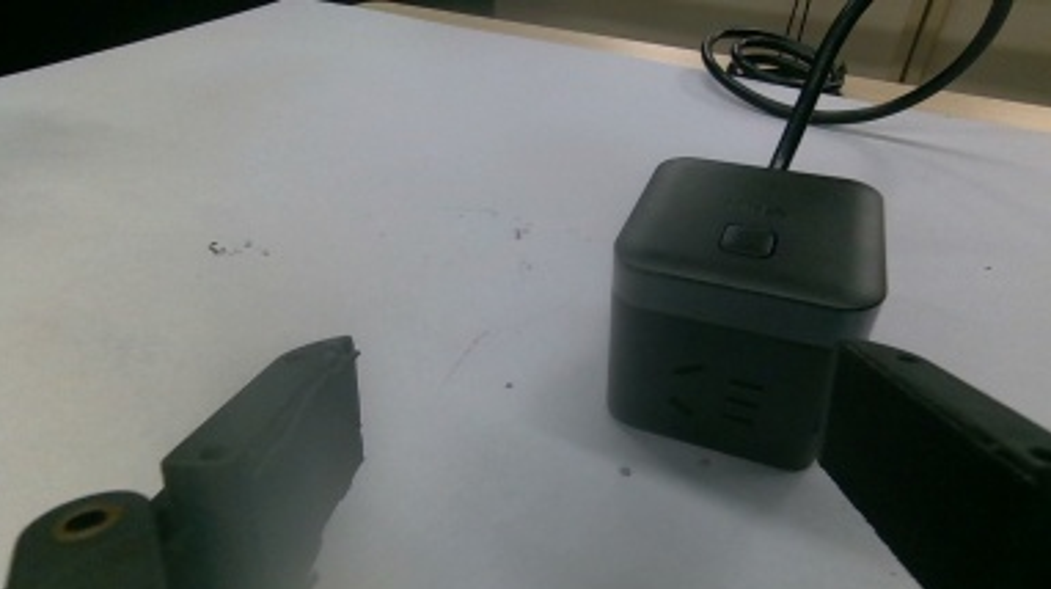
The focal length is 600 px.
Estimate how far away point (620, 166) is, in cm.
29.3
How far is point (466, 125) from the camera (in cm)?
34.0
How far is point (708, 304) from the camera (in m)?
0.134
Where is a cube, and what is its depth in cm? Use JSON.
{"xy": [746, 304], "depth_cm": 13.0}
